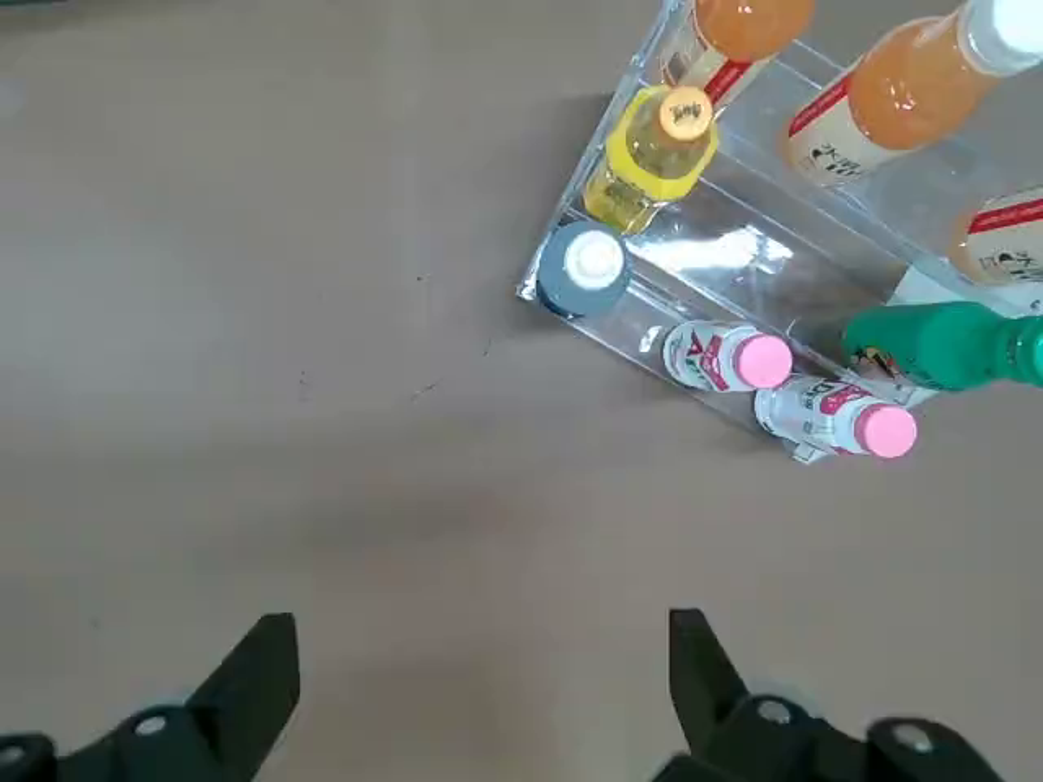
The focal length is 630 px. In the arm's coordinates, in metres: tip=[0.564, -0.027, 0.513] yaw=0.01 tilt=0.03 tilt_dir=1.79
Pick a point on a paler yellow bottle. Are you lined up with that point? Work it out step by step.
Paler yellow bottle: pixel (655, 150)
Going straight down, the gripper lands at: (520, 406)
Offset right in the picture ≈ 0.083 m
Offset up in the picture ≈ 0.174 m
Picture right, in the arm's axes = (cos(yaw), sin(yaw)) = (cos(0.01), sin(0.01)) = (1.000, 0.010)
Picture up, in the arm's axes = (-sin(yaw), cos(yaw)) = (-0.010, 1.000)
Move = offset right * picture right + offset up * picture up = 0.083 * (1.000, 0.010) + 0.174 * (-0.010, 1.000) = (0.081, 0.175) m
Goal = tip + move = (0.564, -0.027) + (0.081, 0.175) = (0.645, 0.148) m
Length of the move = sqrt(0.081^2 + 0.175^2) = 0.193 m
Lined up (within 0.02 m)? 0.193 >= 0.02, so no
